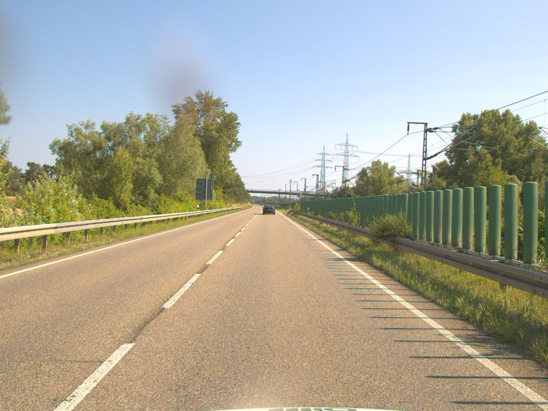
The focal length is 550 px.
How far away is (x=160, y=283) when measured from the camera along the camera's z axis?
10.5 m

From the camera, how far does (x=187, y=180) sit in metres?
65.8

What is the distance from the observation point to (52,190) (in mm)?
21784

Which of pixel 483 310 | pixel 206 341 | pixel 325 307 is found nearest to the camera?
pixel 206 341

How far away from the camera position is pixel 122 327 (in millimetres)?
6850

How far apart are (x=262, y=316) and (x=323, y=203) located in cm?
3258

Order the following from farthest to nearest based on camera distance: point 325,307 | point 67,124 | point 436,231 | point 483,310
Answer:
point 67,124, point 436,231, point 325,307, point 483,310

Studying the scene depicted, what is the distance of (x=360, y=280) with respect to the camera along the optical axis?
11.4m

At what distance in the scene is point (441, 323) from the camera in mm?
7275

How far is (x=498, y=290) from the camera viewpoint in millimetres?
9291

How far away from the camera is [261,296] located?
30.3 ft

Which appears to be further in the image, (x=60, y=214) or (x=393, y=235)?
(x=60, y=214)

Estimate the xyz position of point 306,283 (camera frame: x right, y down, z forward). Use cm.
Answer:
(63, 146, 1081)

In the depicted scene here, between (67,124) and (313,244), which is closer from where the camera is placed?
(313,244)

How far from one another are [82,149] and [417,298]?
54.9 m

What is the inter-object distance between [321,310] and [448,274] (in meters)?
4.09

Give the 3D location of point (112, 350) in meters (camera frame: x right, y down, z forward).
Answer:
(-1.66, 1.42, 5.76)

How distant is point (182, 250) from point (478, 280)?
9997 millimetres

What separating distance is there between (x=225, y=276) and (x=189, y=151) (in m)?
57.5

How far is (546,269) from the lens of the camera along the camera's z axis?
8.02 m

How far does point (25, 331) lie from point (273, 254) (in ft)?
35.2

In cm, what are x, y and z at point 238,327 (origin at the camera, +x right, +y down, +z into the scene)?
(-45, 146, 698)

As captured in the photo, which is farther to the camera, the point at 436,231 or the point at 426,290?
the point at 436,231
